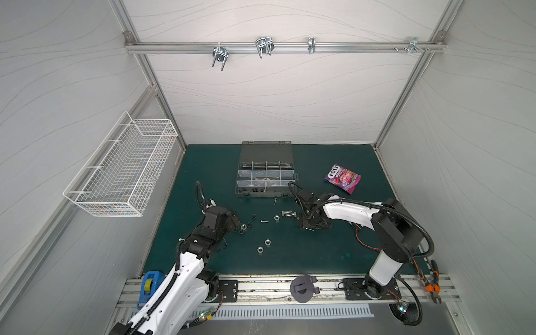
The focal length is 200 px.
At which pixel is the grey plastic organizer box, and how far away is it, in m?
(265, 169), 1.072 m
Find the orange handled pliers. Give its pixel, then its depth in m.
(436, 286), 0.756 m
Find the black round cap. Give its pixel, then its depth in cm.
(303, 289), 73.7 cm
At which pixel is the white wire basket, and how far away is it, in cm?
(122, 178), 69.9 cm
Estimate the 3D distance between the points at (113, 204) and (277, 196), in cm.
65.2
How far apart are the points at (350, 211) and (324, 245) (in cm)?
36.2
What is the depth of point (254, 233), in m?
0.90
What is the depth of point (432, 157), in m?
0.86
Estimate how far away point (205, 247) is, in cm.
56.5
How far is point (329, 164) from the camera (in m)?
1.13
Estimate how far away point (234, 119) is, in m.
1.12
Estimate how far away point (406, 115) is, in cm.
103.6
